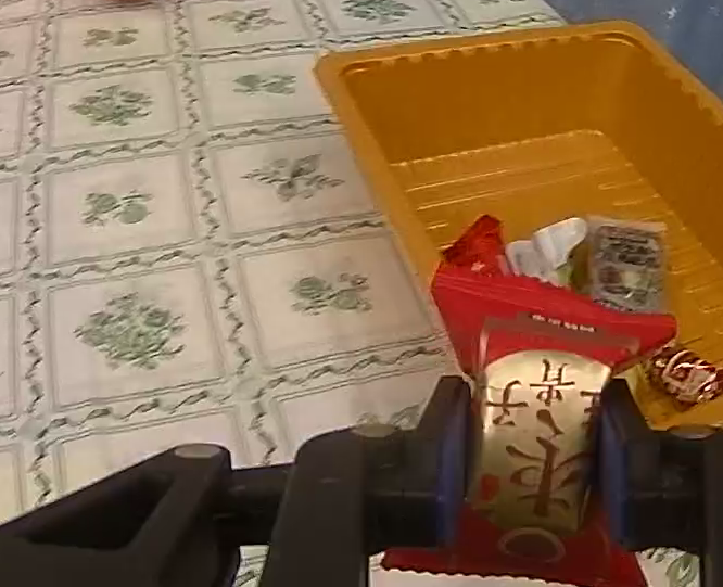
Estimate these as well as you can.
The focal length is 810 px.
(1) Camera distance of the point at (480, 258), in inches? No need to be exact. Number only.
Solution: 15
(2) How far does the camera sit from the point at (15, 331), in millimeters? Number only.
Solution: 376
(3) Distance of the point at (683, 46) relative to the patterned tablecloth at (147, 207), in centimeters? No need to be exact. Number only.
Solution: 85
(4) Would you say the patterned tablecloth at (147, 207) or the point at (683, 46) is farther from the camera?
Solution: point at (683, 46)
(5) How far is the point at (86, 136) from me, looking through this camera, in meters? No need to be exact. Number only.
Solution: 0.47
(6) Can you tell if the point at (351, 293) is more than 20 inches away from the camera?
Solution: nope
